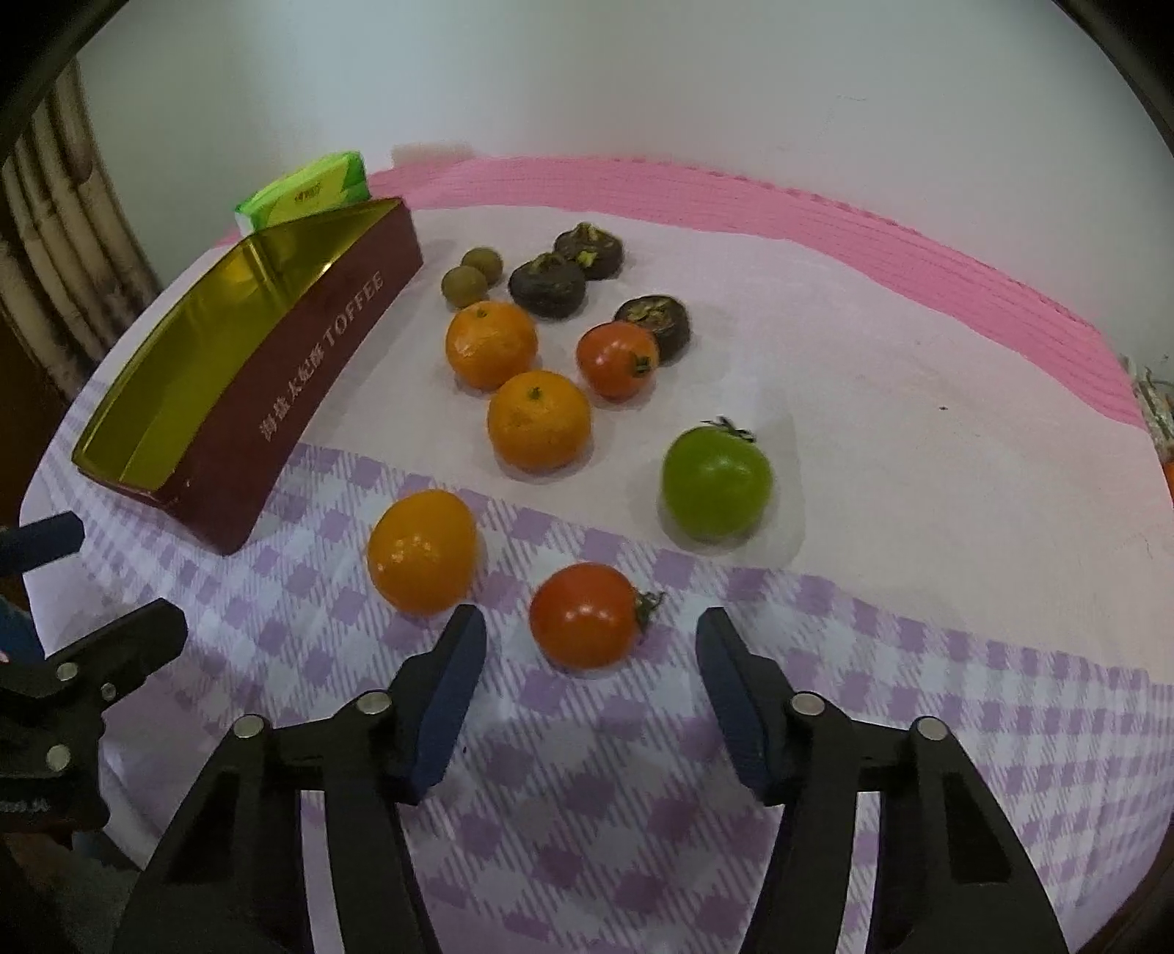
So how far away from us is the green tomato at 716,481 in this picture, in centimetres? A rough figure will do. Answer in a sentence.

The green tomato at 716,481 sits 13 centimetres from the camera.

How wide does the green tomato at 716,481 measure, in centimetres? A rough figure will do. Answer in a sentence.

The green tomato at 716,481 measures 4 centimetres across.

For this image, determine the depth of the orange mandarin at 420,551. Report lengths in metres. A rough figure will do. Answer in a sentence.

The orange mandarin at 420,551 sits 0.12 metres from the camera.

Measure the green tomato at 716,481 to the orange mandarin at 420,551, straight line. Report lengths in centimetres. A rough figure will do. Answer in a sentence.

The orange mandarin at 420,551 lies at a distance from the green tomato at 716,481 of about 9 centimetres.

